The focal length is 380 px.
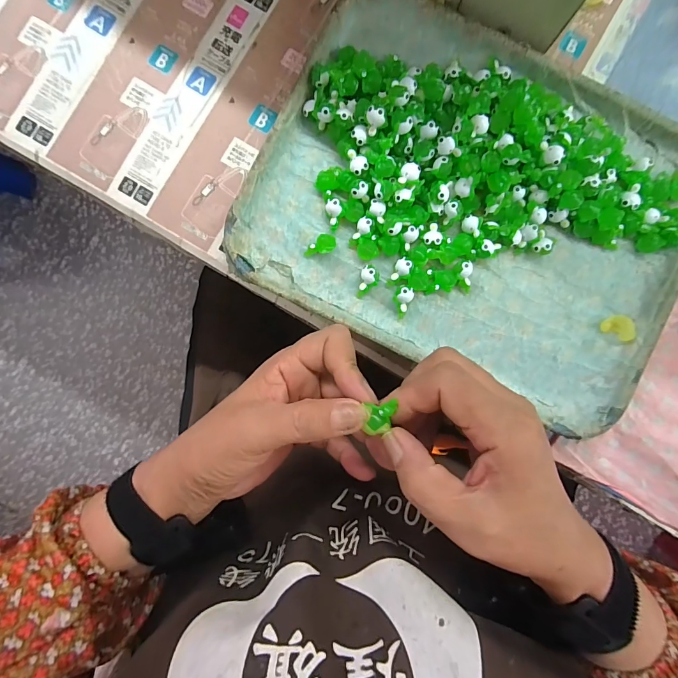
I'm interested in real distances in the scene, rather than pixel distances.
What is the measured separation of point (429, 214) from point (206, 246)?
184 mm

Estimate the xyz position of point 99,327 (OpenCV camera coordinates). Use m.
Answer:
(-0.670, -0.039, 1.082)

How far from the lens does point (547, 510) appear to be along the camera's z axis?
0.187m

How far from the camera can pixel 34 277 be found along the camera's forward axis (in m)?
1.085

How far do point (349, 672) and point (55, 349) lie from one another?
3.954ft

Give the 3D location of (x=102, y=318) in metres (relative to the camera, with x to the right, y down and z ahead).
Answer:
(-0.662, -0.063, 1.081)

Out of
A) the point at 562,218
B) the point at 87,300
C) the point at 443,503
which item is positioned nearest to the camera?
the point at 443,503

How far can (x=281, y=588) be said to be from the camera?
223mm

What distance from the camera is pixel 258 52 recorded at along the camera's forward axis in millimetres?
304

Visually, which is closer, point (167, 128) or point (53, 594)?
point (53, 594)

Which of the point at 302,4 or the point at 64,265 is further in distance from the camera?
the point at 64,265

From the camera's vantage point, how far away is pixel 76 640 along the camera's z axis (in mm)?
229

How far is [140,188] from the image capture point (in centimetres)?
31.0

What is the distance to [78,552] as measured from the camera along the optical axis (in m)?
0.237

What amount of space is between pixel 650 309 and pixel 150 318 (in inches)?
42.99

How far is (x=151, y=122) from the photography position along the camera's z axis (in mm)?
307

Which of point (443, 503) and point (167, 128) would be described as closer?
point (443, 503)

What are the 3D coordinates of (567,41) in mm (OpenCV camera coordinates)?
(196, -255, 300)

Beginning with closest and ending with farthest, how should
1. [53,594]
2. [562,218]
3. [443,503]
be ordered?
[443,503] < [53,594] < [562,218]

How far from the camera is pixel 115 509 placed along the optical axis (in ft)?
0.808

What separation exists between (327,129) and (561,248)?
21.6 cm

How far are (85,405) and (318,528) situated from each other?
1.066 meters

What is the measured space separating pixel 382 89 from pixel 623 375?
11.59 inches
